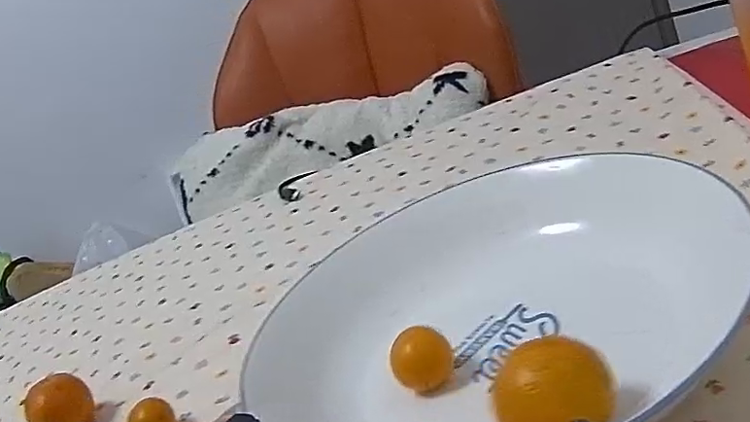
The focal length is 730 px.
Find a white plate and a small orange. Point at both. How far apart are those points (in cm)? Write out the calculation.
White plate: pixel (632, 257), depth ≈ 29.7 cm
Small orange: pixel (417, 358), depth ≈ 27.7 cm
Gap across the image ≈ 9.9 cm
Depth gap = 29.7 − 27.7 = 2.0 cm
Straight-line distance = √(gap across the image² + depth gap²) = √(9.9² + 2.0²) = 10.1 cm
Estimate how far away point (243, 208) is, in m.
0.609
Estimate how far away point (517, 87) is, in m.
0.873
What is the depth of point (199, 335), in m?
0.424
